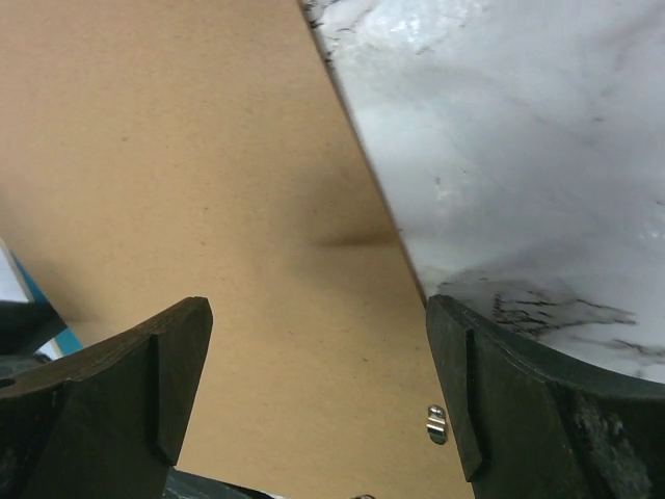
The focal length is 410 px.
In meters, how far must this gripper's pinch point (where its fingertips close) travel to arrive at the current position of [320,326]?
0.044

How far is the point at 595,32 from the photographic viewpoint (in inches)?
3.65

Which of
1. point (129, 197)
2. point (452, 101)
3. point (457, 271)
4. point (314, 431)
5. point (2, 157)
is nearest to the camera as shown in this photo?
point (452, 101)

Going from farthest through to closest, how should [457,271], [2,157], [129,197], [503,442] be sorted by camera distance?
[2,157], [129,197], [457,271], [503,442]

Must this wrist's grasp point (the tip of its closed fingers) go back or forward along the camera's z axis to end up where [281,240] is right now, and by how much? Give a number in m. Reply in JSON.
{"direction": "forward", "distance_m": 0.027}

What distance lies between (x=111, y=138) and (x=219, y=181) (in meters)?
0.070

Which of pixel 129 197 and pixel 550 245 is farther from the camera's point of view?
pixel 129 197

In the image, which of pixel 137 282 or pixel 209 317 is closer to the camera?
pixel 209 317

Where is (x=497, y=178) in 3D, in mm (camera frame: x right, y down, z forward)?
(47, -21, 119)

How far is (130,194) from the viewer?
0.214 m

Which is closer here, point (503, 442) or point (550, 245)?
point (503, 442)

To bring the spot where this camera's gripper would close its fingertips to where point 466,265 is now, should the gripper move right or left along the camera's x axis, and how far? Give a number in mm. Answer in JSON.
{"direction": "right", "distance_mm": 50}

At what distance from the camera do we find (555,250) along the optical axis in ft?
0.395

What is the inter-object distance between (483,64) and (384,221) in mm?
59

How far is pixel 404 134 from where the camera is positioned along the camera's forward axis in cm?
12.7

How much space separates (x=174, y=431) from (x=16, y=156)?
0.783ft

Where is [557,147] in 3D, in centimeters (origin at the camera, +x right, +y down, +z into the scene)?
(5.9, -2.8, 10.7)

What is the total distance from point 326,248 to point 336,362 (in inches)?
2.48

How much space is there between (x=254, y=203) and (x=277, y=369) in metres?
0.099

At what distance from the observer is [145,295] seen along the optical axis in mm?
255

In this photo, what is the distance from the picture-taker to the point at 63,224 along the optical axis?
26.7cm

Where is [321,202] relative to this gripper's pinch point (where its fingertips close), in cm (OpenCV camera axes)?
(0.1, -3.8, 0.7)

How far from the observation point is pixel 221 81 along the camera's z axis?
0.500 ft

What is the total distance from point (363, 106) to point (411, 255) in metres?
0.054

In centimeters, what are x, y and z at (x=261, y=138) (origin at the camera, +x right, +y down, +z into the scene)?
(-2.8, -4.3, 15.6)

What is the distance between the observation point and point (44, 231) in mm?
288

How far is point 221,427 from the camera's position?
0.295 metres
